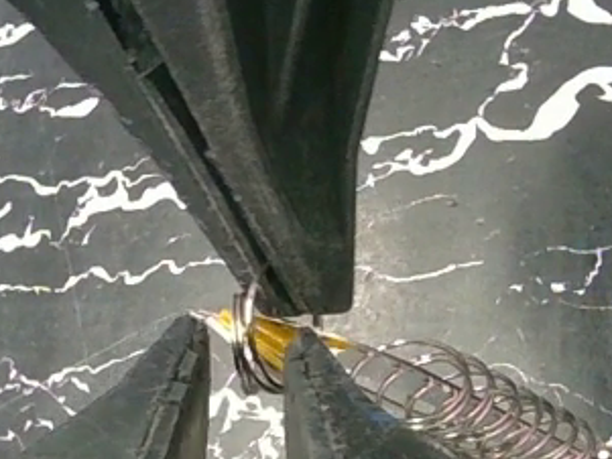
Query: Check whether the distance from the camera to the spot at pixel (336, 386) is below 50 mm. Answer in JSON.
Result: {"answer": false}
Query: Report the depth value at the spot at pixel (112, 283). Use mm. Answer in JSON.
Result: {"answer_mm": 385}
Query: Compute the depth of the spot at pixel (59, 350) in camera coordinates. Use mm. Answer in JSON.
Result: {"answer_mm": 385}
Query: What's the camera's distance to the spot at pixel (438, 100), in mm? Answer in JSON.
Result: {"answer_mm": 338}
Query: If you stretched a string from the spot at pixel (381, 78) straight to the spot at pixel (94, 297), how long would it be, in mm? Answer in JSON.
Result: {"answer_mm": 157}
